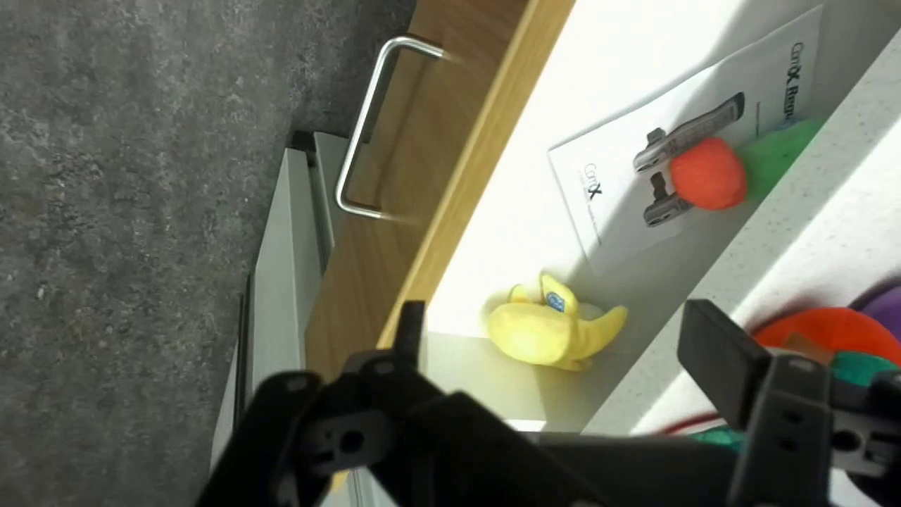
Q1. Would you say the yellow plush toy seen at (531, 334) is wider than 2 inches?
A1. yes

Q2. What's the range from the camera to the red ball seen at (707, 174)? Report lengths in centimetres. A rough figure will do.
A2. 41 centimetres

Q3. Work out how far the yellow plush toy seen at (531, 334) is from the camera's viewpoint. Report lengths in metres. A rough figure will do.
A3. 0.43 metres

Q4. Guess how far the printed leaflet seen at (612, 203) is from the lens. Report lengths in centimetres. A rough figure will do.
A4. 43 centimetres

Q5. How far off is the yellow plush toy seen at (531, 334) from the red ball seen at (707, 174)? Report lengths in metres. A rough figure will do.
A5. 0.19 metres

